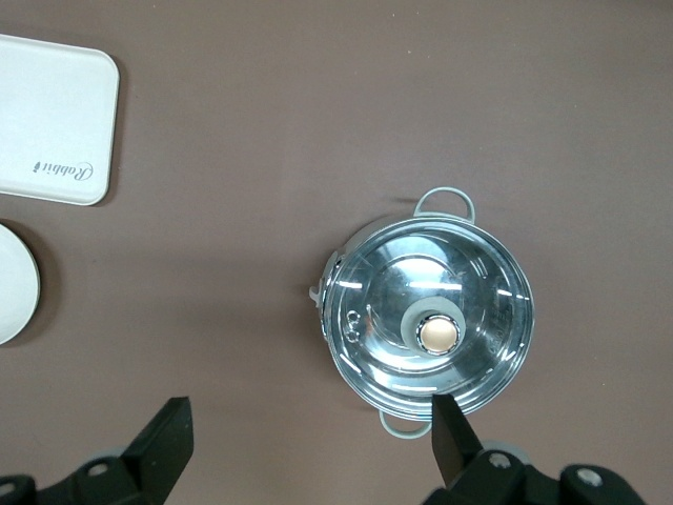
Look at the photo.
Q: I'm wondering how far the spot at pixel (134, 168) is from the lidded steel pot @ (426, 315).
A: Around 466 mm
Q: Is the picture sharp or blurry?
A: Mostly sharp.
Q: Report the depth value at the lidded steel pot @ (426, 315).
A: Around 426 mm
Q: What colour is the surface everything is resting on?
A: The surface is a greyish brown.
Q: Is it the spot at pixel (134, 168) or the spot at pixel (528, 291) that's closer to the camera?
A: The spot at pixel (528, 291)
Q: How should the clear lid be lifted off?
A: By its central knob, gently.
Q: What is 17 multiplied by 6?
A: 17 multiplied by 6 is 102.
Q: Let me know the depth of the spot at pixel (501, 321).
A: Around 508 mm
